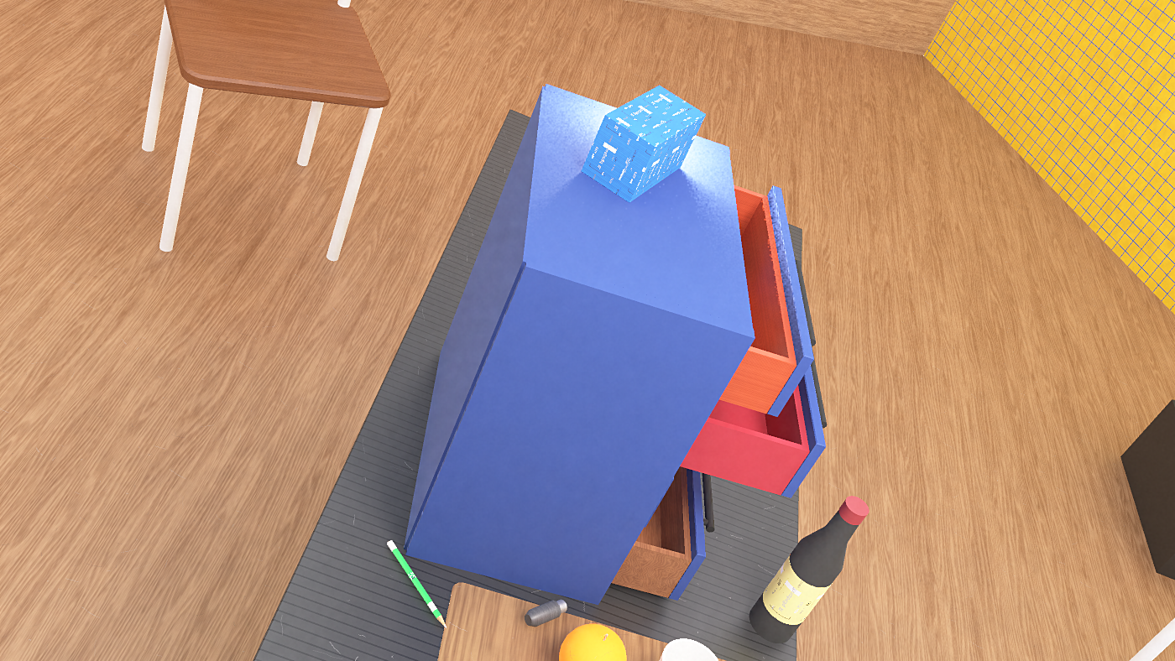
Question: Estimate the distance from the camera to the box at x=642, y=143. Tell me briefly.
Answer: 1.29 m.

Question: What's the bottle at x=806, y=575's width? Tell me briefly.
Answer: Maybe 0.06 m.

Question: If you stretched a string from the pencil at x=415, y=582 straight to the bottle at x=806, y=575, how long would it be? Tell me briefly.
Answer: approx 0.46 m

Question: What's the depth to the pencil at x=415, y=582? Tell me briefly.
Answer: About 1.39 m from the camera.

